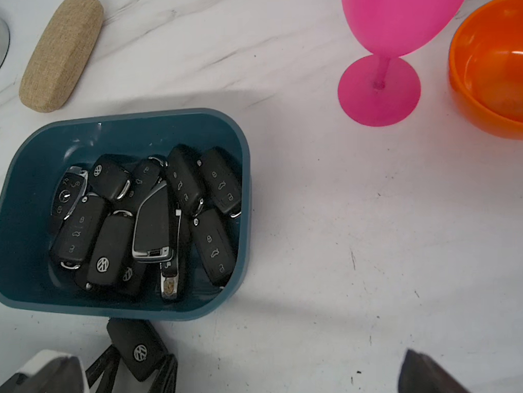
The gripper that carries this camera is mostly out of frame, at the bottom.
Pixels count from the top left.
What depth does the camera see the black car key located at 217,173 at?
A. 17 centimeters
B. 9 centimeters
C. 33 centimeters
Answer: C
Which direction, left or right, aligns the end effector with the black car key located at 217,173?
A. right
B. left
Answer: B
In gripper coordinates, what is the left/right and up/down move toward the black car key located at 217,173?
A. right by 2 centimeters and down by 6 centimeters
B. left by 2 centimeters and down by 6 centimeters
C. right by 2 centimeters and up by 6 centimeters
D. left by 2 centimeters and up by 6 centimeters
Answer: B
